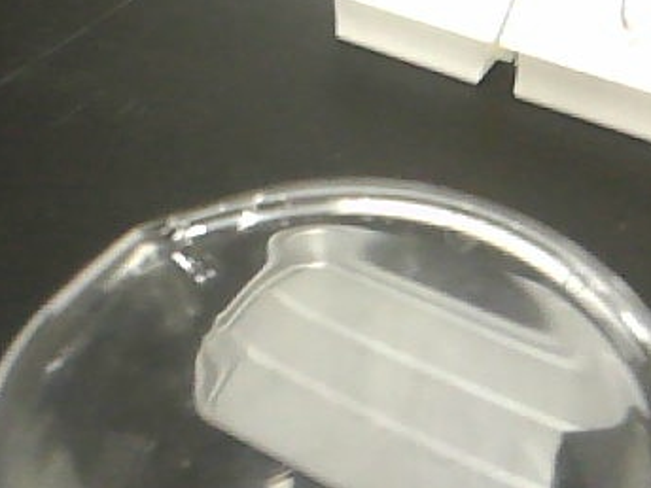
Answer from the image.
- the spot at pixel (553, 220) or the spot at pixel (532, 337) farther away: the spot at pixel (553, 220)
- depth order the spot at pixel (385, 347) vs the spot at pixel (608, 460) - farther: the spot at pixel (385, 347)
- the spot at pixel (135, 454) or the spot at pixel (633, 156) farther away: the spot at pixel (633, 156)
- true distance the spot at pixel (633, 156) to the spot at pixel (542, 441): 23.6 in
- measured depth of the spot at pixel (542, 441): 4.4 in
- the spot at pixel (553, 220) distance from the spot at pixel (608, 460): 20.8 in
